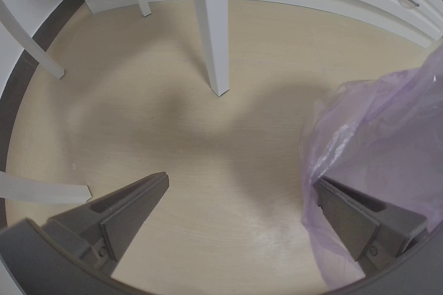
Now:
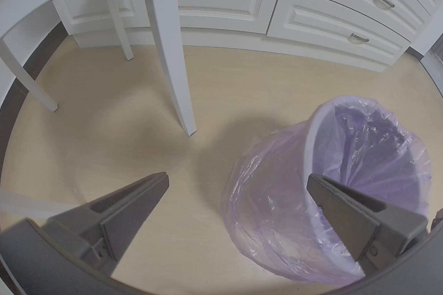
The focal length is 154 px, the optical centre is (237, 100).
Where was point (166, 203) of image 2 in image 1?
[185, 186]
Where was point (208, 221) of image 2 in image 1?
[241, 213]
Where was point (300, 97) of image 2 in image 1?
[352, 59]
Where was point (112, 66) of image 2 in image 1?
[127, 24]
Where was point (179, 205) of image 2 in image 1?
[203, 190]
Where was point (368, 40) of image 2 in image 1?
[418, 5]
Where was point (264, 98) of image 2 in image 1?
[312, 55]
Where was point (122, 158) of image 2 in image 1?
[131, 125]
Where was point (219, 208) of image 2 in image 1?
[257, 196]
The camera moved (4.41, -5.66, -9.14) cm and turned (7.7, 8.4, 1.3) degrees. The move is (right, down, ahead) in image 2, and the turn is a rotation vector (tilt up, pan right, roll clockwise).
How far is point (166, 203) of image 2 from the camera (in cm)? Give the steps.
Match in image 1: (185, 186)
Lens distortion: too large to triangulate
Depth ≈ 27.6 cm
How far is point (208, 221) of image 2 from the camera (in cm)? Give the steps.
Match in image 1: (241, 213)
Lens distortion: too large to triangulate
Depth ≈ 27.0 cm
